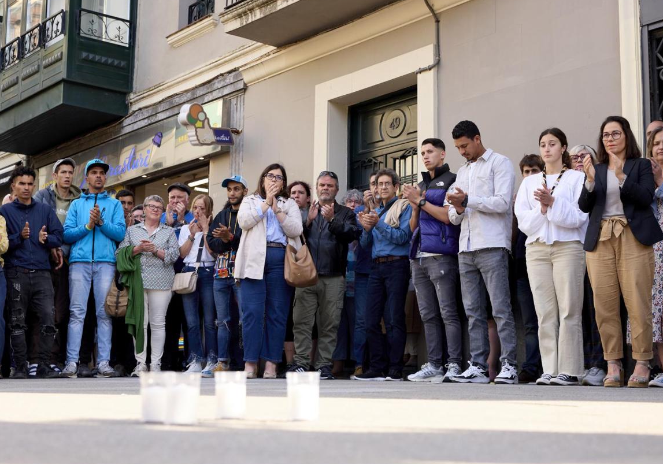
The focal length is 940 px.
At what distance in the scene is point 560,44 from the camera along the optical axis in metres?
9.20

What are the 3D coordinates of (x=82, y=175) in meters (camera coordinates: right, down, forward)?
(-4.33, -0.97, 16.28)

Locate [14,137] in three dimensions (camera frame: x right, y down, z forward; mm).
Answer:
(-5755, -1709, 17001)

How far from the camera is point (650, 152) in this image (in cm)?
719

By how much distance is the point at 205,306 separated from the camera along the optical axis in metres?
9.70

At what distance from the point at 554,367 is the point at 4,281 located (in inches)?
209

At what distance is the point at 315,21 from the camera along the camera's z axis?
11.9m

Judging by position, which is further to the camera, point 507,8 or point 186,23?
point 186,23

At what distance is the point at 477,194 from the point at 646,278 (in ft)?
5.27

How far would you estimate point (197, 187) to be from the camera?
1465 cm

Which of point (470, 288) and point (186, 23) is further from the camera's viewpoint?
point (186, 23)

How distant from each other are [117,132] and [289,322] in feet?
24.8

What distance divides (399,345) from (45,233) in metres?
3.75

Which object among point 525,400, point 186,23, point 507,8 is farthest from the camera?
point 186,23

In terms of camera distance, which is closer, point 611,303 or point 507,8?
point 611,303

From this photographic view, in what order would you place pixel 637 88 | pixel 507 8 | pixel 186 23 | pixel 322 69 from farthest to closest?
1. pixel 186 23
2. pixel 322 69
3. pixel 507 8
4. pixel 637 88

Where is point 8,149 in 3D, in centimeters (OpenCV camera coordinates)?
(-613, -156, 1780)

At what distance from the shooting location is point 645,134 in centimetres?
822

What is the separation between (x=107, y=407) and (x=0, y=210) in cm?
587

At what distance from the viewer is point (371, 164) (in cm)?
1189

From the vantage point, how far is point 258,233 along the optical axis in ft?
28.4

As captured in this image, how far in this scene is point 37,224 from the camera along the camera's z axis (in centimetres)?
945

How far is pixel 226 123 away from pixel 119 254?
419cm
